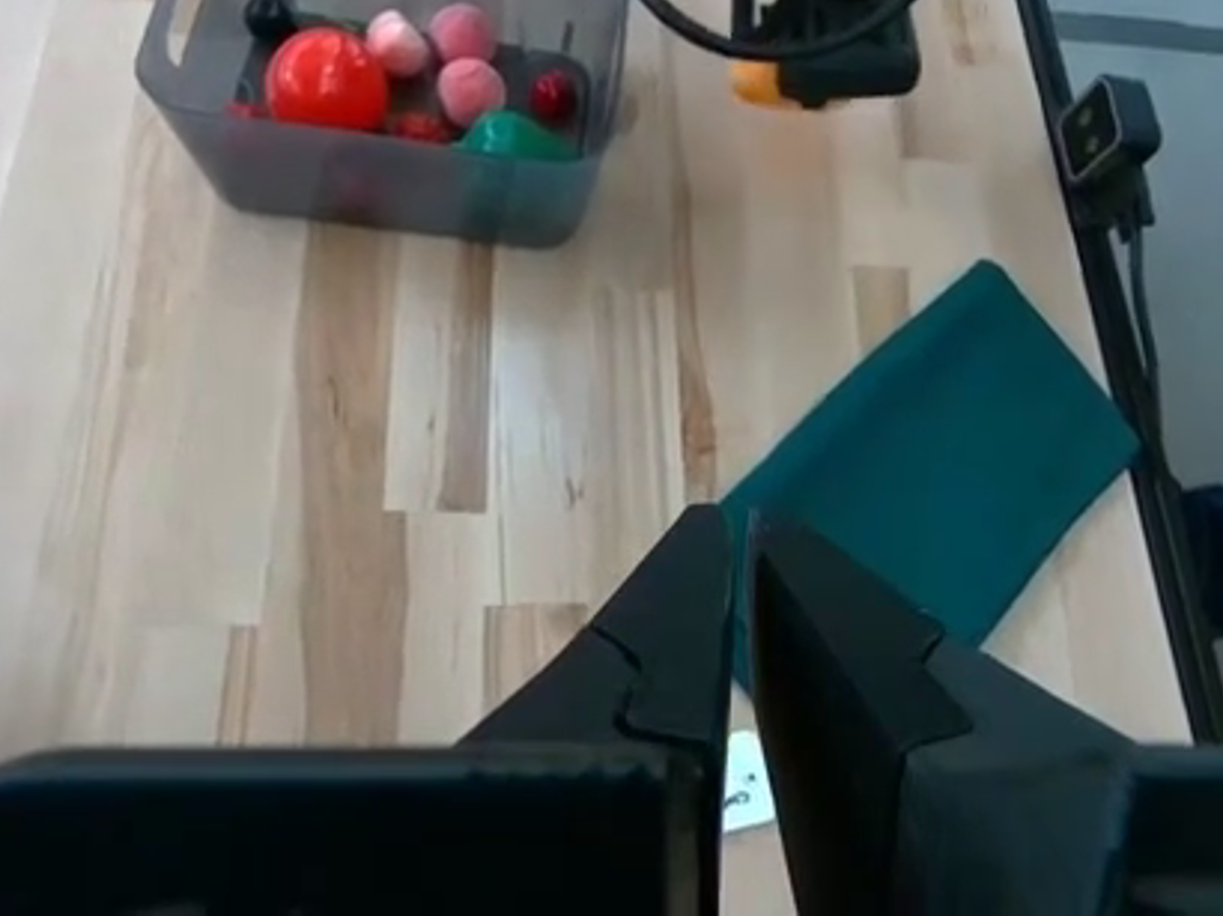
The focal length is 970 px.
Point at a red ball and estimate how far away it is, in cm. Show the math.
Location: (323, 82)
Opposite edges: (267, 72), (385, 82)
Apparent size = sqrt((385 - 267)**2 + (82 - 72)**2) = 118 px
Physical size ~ 5.3 cm
Depth = focal length * physical size / apparent size = 970 * 5.3 / 118 = 43.6 cm
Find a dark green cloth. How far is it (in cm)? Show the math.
Location: (953, 455)
Opposite edges: (844, 383), (1031, 571)
Apparent size = sqrt((1031 - 844)**2 + (571 - 383)**2) = 265 px
Physical size ~ 12.1 cm
Depth = focal length * physical size / apparent size = 970 * 12.1 / 265 = 44.3 cm
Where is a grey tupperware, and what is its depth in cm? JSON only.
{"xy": [365, 180], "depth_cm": 42.3}
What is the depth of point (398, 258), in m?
0.46
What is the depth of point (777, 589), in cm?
8.8
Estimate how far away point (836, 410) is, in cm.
45.5
